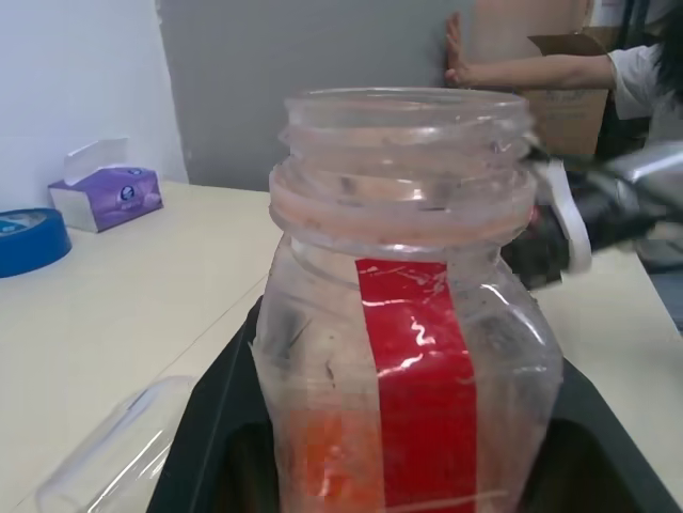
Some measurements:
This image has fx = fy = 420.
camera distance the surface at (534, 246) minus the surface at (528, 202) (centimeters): 19.9
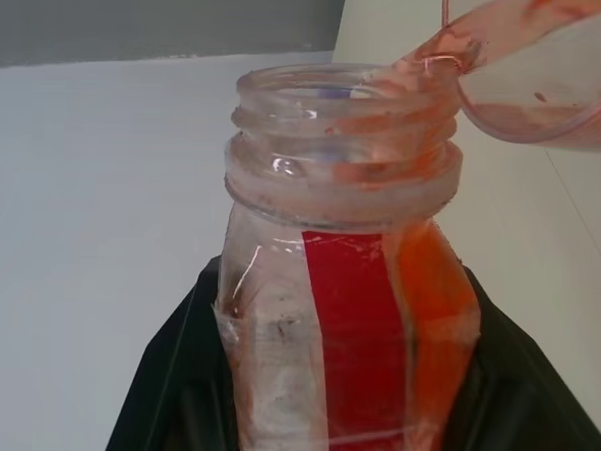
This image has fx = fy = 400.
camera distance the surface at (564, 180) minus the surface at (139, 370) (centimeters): 21.5
